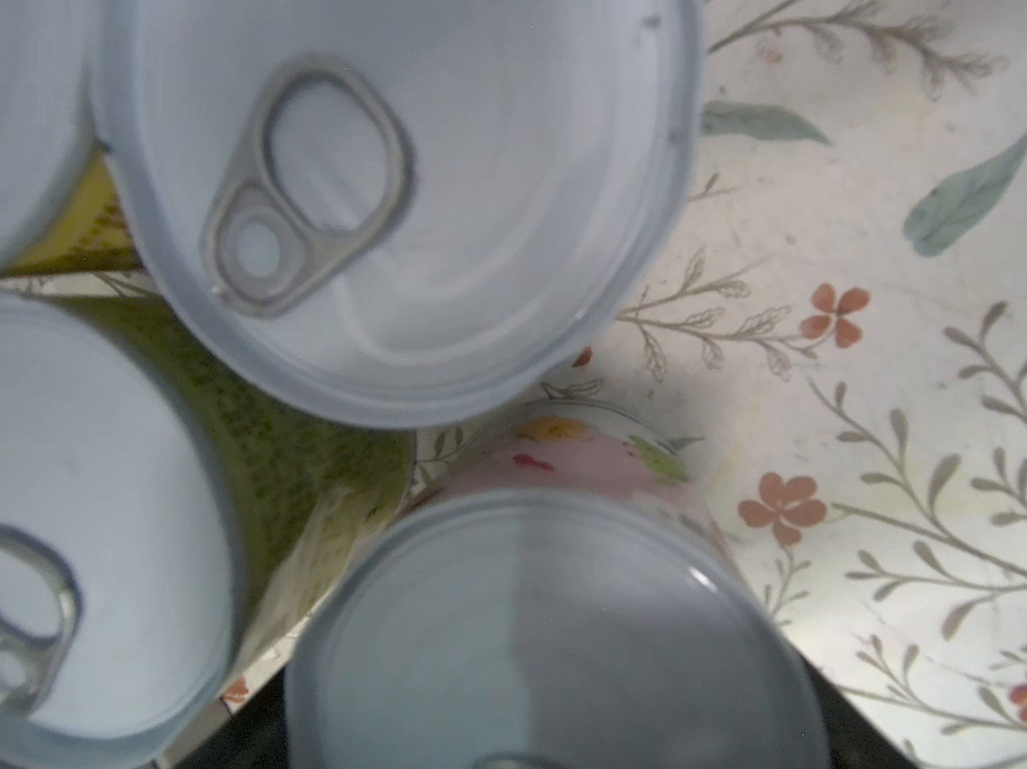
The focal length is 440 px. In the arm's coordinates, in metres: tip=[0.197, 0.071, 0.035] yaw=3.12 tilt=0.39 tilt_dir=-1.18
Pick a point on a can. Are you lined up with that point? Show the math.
Can: pixel (139, 484)
Going straight down, the gripper lands at: (561, 560)
Gap right in the picture ≈ -0.057 m
Gap up in the picture ≈ 0.039 m
Picture right, in the arm's axes = (cos(yaw), sin(yaw)) = (cos(3.12), sin(3.12)) = (-1.000, 0.022)
Picture up, in the arm's axes = (-sin(yaw), cos(yaw)) = (-0.022, -1.000)
Move = gap right · picture right + gap up · picture up = -0.057 · (-1.000, 0.022) + 0.039 · (-0.022, -1.000) = (0.056, -0.040) m
Goal = tip + move = (0.197, 0.071) + (0.056, -0.040) = (0.253, 0.031) m
Length of the move = √(0.056² + (-0.040)²) = 0.069 m
Lined up (within 0.02 m)? 0.069 ≥ 0.02, so no
